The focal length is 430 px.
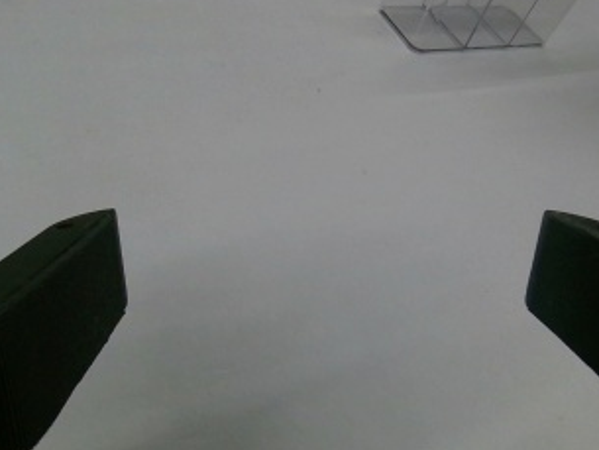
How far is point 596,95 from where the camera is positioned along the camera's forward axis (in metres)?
0.31

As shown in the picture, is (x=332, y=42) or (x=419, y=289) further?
(x=332, y=42)

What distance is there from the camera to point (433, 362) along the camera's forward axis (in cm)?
16.4

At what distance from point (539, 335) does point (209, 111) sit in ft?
0.62

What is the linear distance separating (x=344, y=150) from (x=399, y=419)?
0.432ft

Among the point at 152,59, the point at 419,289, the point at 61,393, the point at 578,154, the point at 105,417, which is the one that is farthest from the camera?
the point at 578,154

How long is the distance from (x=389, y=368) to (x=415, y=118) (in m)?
0.15

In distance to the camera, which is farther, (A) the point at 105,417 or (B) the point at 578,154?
(B) the point at 578,154

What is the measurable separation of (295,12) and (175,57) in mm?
101

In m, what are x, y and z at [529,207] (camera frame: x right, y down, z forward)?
(0.122, -0.009, 0.226)

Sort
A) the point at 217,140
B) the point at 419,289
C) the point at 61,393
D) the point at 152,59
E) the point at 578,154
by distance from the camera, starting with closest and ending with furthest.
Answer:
the point at 61,393 < the point at 419,289 < the point at 217,140 < the point at 152,59 < the point at 578,154

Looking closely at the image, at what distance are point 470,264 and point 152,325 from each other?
0.14 metres

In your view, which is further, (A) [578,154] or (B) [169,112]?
(A) [578,154]

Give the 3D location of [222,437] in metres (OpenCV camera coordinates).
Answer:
(-0.024, 0.068, 0.136)

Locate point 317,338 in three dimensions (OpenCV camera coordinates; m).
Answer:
(0.007, 0.043, 0.161)

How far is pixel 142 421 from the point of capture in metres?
0.13

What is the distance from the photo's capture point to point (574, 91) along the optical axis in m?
0.31

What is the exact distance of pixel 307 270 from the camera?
0.583 ft

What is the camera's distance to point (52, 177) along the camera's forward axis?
18.0 centimetres

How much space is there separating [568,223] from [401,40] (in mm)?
253

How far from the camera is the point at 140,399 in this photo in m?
0.14

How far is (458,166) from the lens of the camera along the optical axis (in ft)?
0.77

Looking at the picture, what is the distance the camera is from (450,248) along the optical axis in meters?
0.20
